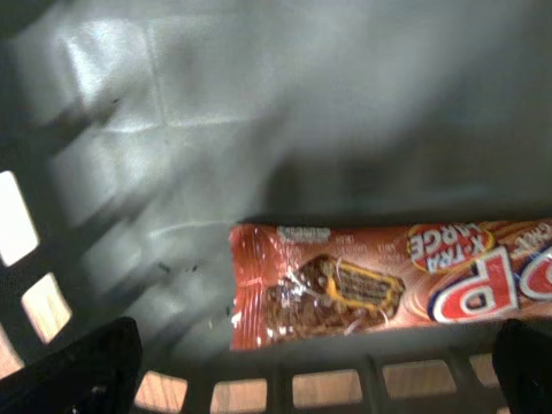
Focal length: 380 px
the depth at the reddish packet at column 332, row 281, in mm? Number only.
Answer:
135
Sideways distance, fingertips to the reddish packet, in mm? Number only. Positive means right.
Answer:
8
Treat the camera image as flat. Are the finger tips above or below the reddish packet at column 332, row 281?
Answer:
below
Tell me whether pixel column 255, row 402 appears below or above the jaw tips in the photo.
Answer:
below
